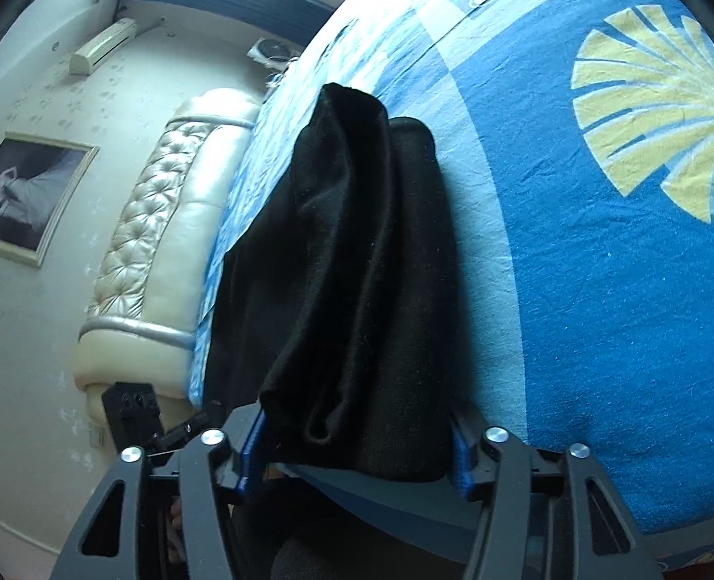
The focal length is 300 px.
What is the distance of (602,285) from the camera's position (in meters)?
0.07

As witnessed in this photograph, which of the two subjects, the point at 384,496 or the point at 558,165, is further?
the point at 384,496

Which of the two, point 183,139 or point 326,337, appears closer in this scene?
point 326,337

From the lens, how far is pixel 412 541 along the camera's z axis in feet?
0.31

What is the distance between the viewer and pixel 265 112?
138.4cm

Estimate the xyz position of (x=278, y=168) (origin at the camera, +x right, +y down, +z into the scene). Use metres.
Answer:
(-0.143, -0.224, 0.500)

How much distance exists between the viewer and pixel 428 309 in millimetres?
92

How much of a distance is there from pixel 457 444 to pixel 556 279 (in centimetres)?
6.1

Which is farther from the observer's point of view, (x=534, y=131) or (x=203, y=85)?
(x=203, y=85)

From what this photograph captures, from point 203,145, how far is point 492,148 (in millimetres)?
1667

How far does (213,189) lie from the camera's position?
125.6cm

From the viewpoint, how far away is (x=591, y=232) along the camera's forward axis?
71mm

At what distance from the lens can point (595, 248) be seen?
0.07m

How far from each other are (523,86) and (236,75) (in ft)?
8.92

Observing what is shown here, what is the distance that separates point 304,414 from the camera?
98 millimetres

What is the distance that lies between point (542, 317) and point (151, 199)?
1572 millimetres

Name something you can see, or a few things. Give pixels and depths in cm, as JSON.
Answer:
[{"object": "cream tufted headboard", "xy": [158, 246], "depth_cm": 108.4}, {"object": "pants", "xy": [352, 246], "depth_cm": 10.6}]

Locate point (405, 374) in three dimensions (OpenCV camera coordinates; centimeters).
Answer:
(1.5, 2.6, 8.7)
